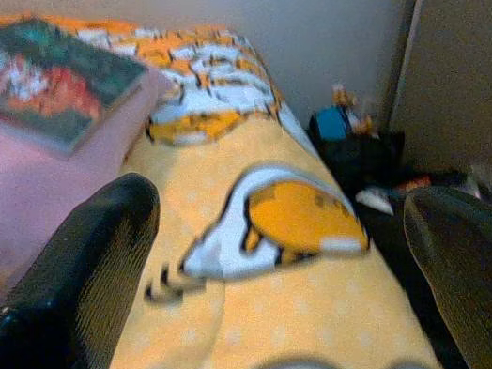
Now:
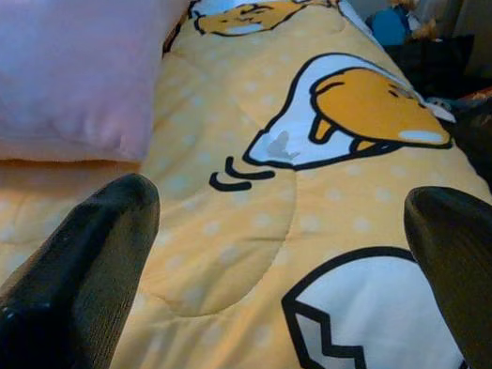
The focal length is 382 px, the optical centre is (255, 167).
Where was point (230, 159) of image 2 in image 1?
[166, 270]
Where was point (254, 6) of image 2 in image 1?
[203, 115]
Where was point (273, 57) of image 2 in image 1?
[214, 167]
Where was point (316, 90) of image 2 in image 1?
[249, 201]
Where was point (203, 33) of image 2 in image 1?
[152, 140]
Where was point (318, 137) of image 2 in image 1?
[248, 248]
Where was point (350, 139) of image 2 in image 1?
[276, 250]
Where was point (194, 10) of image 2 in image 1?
[147, 116]
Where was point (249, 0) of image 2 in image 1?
[198, 109]
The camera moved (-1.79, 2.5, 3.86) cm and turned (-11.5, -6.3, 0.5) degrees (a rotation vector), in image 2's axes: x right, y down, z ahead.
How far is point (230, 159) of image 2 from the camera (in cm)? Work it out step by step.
Match in image 1: (166, 270)
Lens distortion: small
Corrected for the turn = (166, 270) rotated by (11.5, 6.3, -0.5) degrees = (212, 190)
Parallax in y = 190 - 159 = 31 px
Pixels from centre = 190 - 167 = 23 px
Depth = (focal length · move down - pixels from centre · move ahead) / parallax = (382 · 2.5 - 23 · 3.86) / 31 = (955 - 88.78) / 31 = 866.22 / 31 = 27.9 cm
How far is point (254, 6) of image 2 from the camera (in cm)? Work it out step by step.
Match in image 1: (203, 115)
Lens distortion: small
Corrected for the turn = (203, 115) rotated by (11.5, 6.3, -0.5) degrees = (243, 35)
Parallax in y = 35 - 6 = 29 px
Pixels from centre = 35 - 167 = -132 px
Depth = (focal length · move down - pixels from centre · move ahead) / parallax = (382 · 2.5 - (-132) · 3.86) / 29 = (955 - (-509.52)) / 29 = 1464.52 / 29 = 50.5 cm
